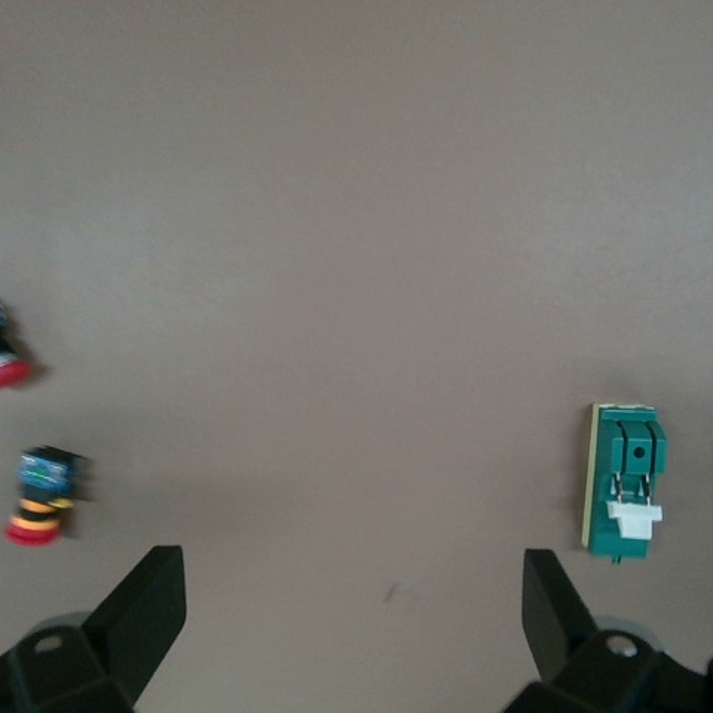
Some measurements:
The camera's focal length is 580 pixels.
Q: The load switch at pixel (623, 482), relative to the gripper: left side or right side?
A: Right.
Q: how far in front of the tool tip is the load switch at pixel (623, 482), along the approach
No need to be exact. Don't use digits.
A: Twenty-eight centimetres.
